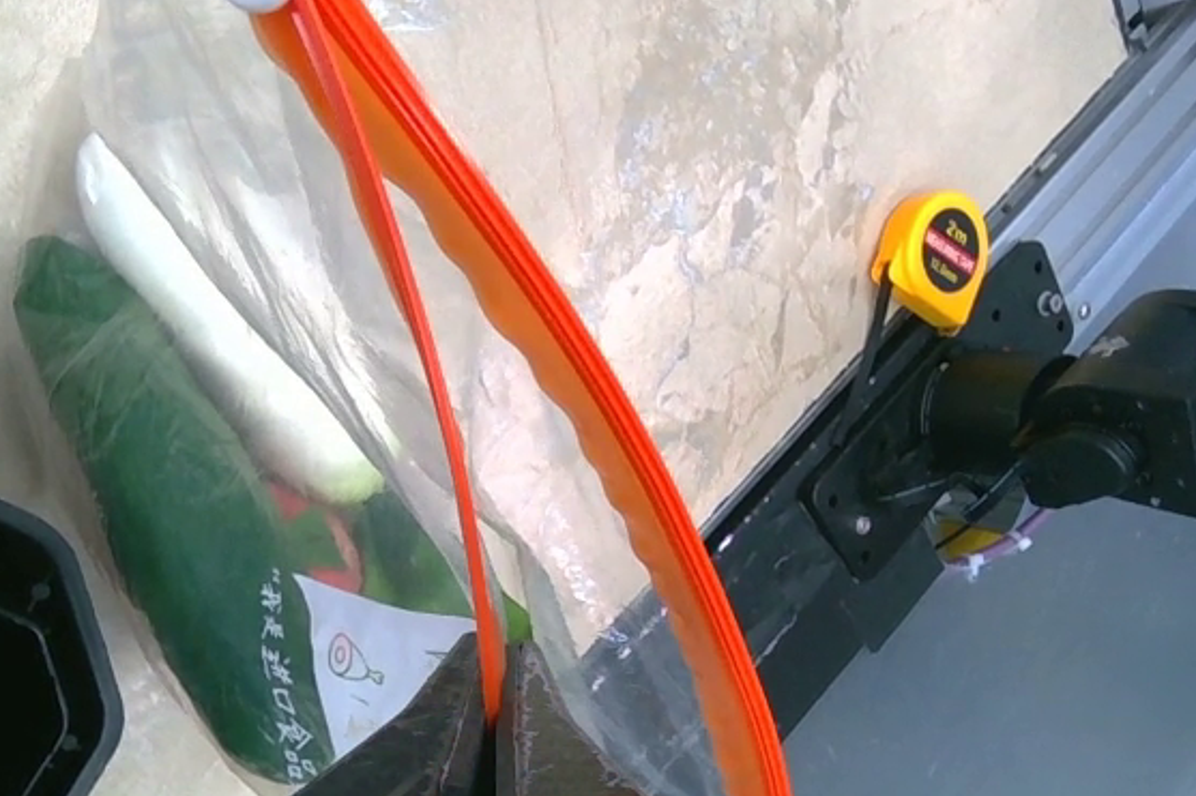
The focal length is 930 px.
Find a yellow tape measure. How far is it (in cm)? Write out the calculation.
Pixel: (932, 245)
Endpoints: (912, 310), (956, 191)
Apparent size = √((956 − 912)² + (310 − 191)²) = 127 px
Real size ≈ 6.0 cm
Depth = focal length × real size / apparent size = 930 × 6.0 / 127 = 43.9 cm
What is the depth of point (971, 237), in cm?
45.1
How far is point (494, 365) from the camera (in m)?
0.358
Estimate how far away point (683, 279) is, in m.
0.399
